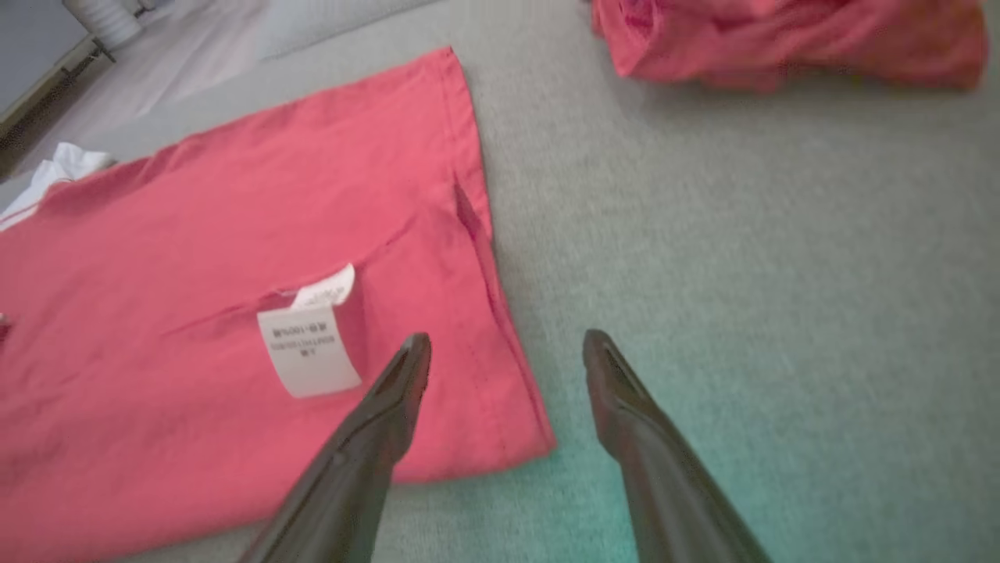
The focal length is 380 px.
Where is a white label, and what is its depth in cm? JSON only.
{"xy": [300, 331], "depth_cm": 12.4}
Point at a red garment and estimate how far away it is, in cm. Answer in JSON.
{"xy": [161, 440], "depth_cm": 14.5}
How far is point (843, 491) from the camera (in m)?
0.099
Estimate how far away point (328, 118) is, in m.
0.223
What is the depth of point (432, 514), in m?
0.120
